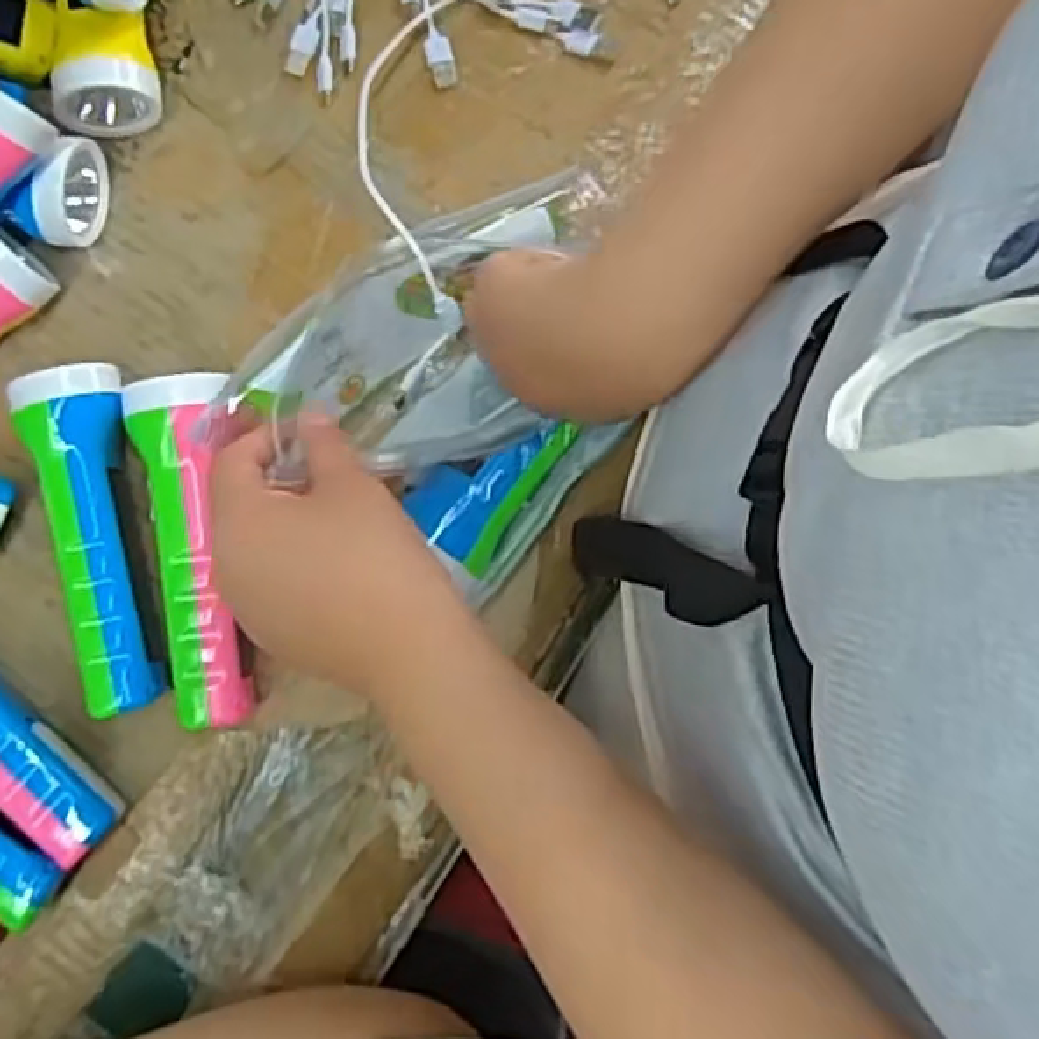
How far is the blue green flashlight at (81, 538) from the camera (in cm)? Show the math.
Opposite edges: (61, 365), (112, 720)
Actual size ≈ 16.8 cm
Size in the image = √((112 − 61)² + (720 − 365)²) = 359 px
Focal length ≈ 1060 px
Distance from the camera = focal length × actual size / size in the image = 1060 × 16.8 / 359 = 49.6 cm
